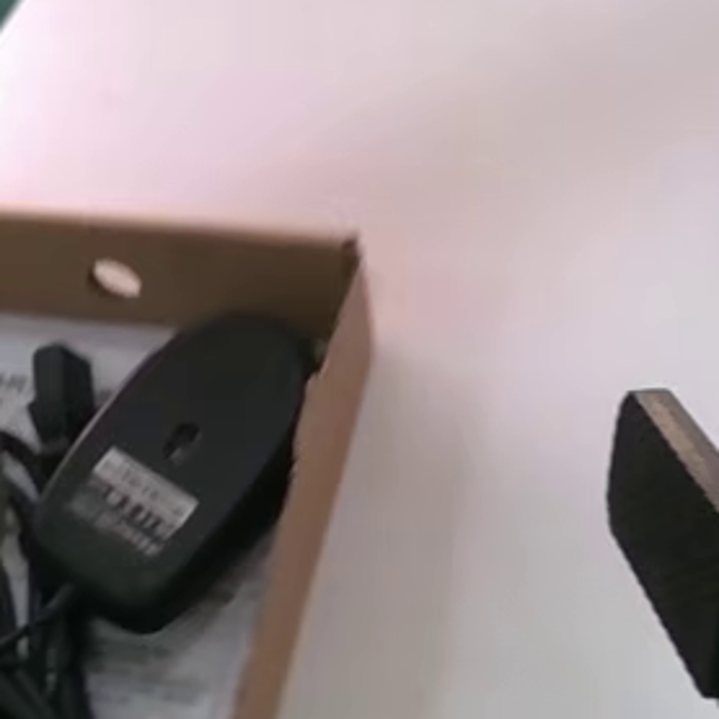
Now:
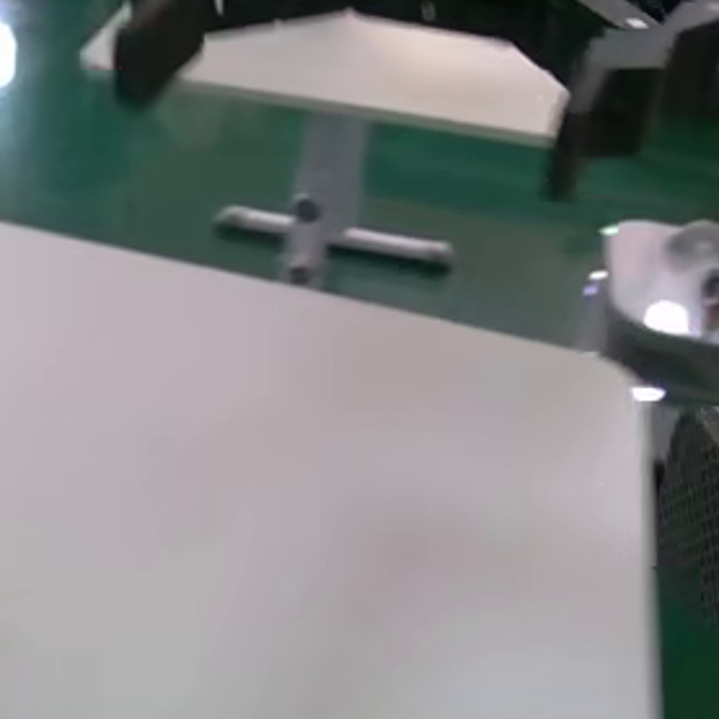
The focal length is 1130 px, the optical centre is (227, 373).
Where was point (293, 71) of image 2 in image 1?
out of view
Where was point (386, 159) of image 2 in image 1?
out of view
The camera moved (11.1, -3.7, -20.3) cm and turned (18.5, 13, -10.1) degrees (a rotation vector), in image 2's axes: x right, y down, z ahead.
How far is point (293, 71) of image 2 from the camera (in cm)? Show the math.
Same point in image 1: out of view, so can't triangulate
Estimated depth: about 143.3 cm
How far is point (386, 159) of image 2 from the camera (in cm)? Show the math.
Same point in image 1: out of view, so can't triangulate
Estimated depth: about 333.4 cm
